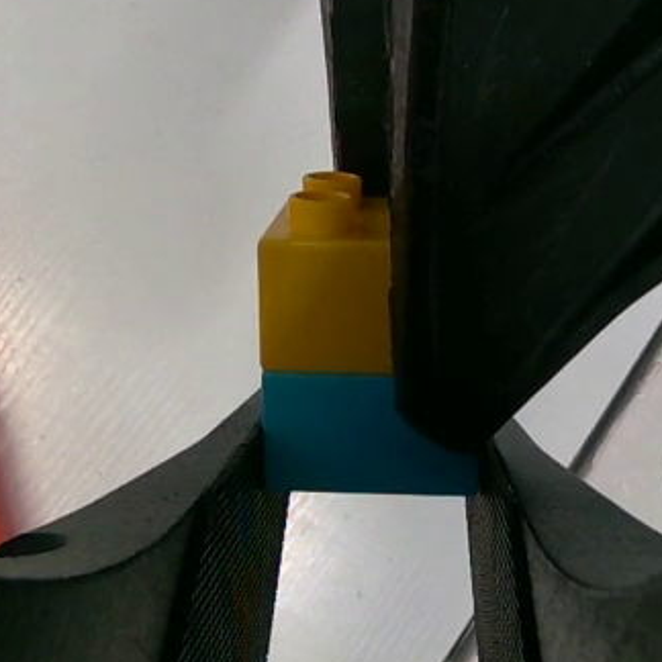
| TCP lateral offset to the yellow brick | 0.2 in left |
